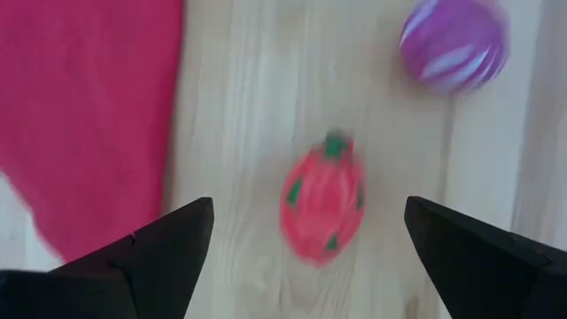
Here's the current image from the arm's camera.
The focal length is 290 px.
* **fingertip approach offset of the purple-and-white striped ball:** 4.9 cm
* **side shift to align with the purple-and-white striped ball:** right: 6.9 cm
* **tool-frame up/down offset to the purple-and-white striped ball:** up: 6.3 cm
